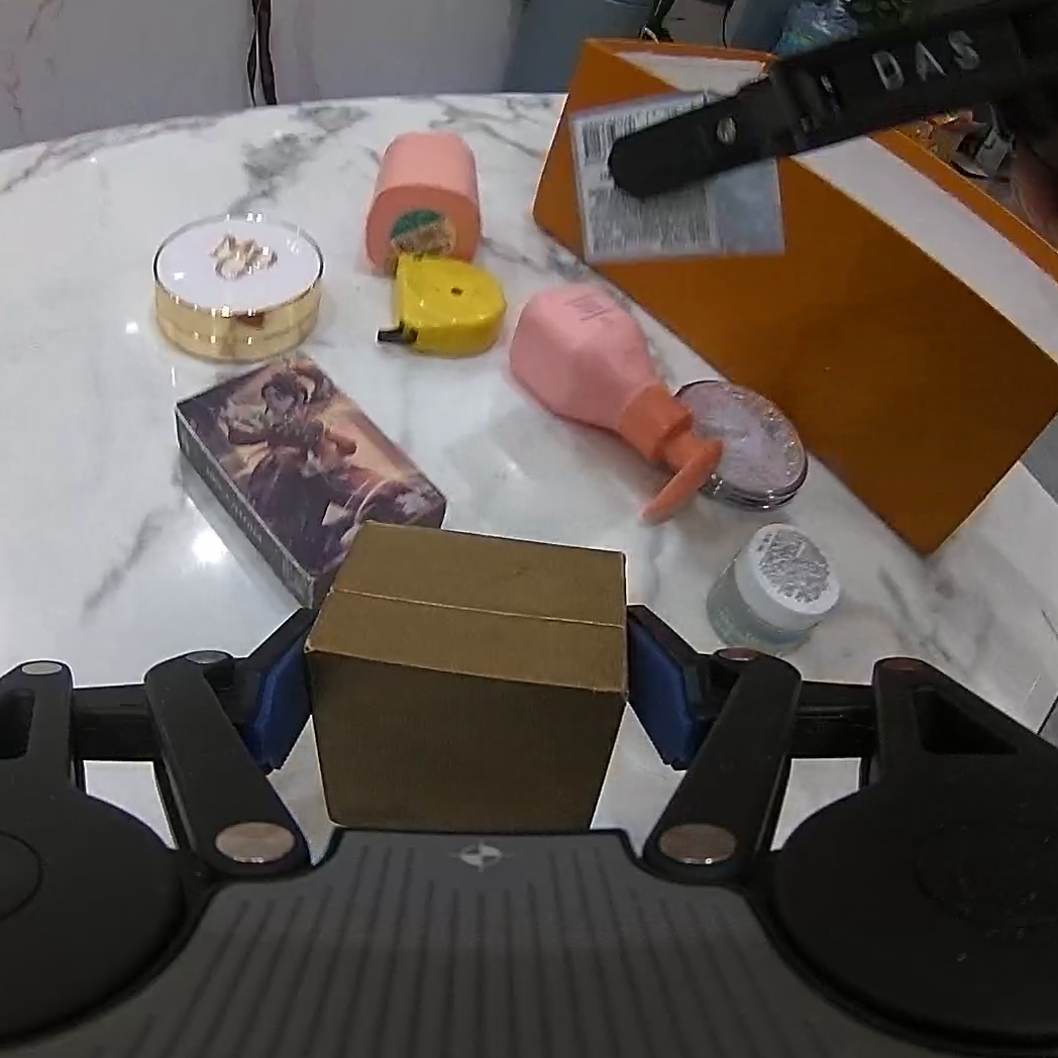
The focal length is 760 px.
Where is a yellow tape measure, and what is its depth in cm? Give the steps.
Position in the image: (451, 306)
Edge pixels: (393, 295), (502, 323)
Size in the image = √((502 − 393)² + (323 − 295)²) = 113 px
Physical size ≈ 5.0 cm
Distance from the camera = focal length × physical size ÷ size in the image = 760 × 5.0 ÷ 113 = 33.6 cm
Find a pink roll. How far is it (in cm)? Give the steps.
Position in the image: (426, 200)
Edge pixels: (368, 206), (479, 195)
Size in the image = √((479 − 368)² + (206 − 195)²) = 112 px
Physical size ≈ 5.2 cm
Distance from the camera = focal length × physical size ÷ size in the image = 760 × 5.2 ÷ 112 = 35.3 cm
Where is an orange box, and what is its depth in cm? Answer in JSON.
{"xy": [830, 336], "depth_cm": 32.1}
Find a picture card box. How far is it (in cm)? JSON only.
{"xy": [310, 467], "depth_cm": 24.9}
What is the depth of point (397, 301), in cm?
33.4
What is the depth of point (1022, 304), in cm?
40.6
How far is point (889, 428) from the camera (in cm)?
31.4
